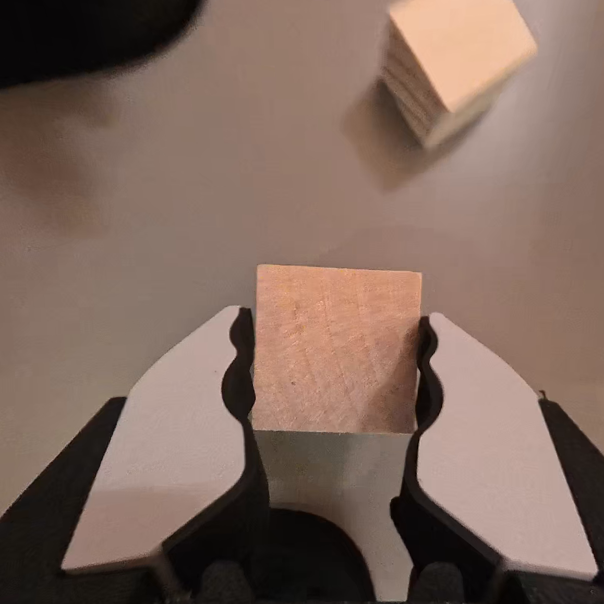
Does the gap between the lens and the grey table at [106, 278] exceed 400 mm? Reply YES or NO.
NO.

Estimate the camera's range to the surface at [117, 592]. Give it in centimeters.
5

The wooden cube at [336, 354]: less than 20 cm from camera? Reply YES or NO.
YES.

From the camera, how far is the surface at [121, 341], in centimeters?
20

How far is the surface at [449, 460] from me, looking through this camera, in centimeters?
7

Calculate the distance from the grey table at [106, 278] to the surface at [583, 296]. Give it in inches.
9

